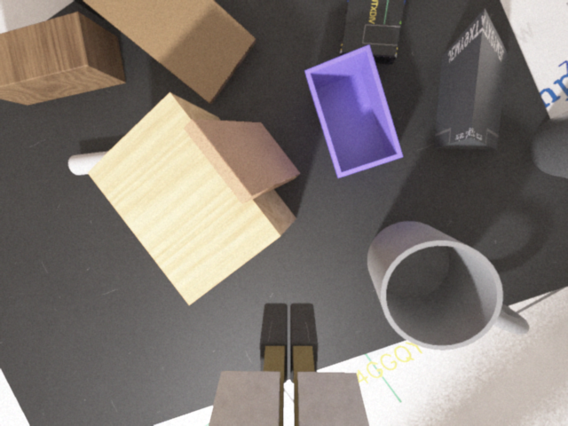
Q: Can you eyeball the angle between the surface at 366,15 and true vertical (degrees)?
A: 90
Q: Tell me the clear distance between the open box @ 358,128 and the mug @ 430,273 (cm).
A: 5.1
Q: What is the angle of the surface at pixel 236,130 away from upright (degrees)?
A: 13
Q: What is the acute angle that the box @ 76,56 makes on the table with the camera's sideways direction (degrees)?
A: 8
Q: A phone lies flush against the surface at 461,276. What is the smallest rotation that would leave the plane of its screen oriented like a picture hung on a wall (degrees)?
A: 0
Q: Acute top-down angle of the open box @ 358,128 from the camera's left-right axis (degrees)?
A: 72
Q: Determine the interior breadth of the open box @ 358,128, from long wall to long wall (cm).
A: 3.9
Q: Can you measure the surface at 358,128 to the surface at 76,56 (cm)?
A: 22.8
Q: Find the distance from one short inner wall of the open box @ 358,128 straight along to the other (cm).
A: 7.2
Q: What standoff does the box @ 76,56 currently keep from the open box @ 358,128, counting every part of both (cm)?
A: 16.9
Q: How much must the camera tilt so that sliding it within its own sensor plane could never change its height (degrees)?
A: 11
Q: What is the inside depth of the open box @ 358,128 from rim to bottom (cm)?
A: 4.2
